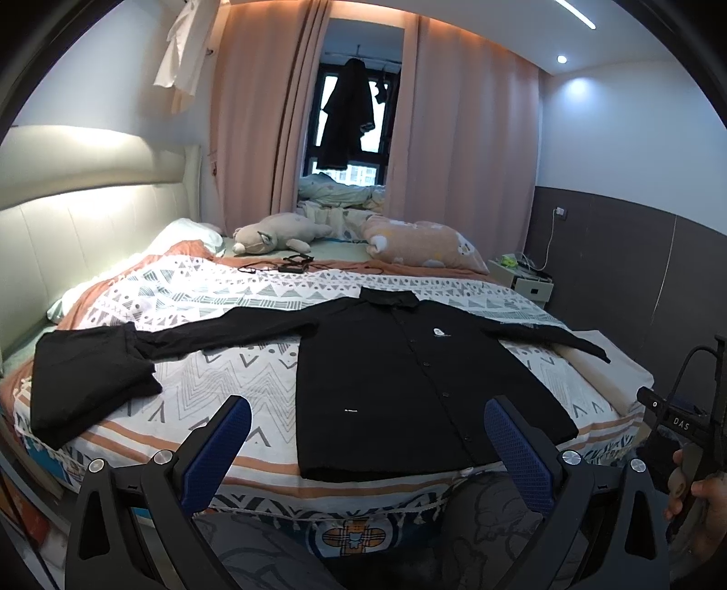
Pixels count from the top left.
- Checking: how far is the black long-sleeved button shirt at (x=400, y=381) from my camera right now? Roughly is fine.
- Somewhere near 49cm.
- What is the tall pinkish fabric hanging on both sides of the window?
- It is a pair of curtains.
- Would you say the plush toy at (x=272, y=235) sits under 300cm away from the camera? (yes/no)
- yes
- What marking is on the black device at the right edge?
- It has the white letters "DAS" on it.
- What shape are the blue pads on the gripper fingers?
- They are elongated with rounded ends.
